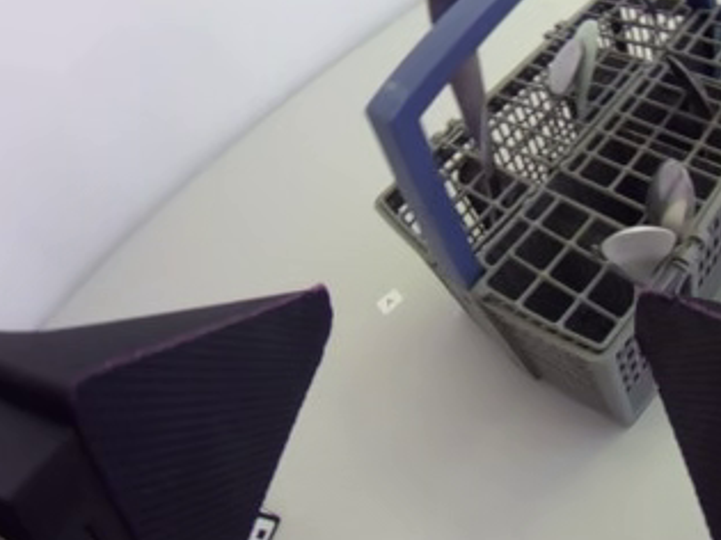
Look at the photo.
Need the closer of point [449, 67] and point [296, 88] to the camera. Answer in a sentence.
Point [449, 67] is closer to the camera.
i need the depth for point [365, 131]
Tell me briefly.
Somewhere near 0.524 metres.
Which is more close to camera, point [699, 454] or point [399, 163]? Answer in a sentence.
It's point [699, 454].
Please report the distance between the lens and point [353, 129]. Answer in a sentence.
It's roughly 0.536 metres from the lens.
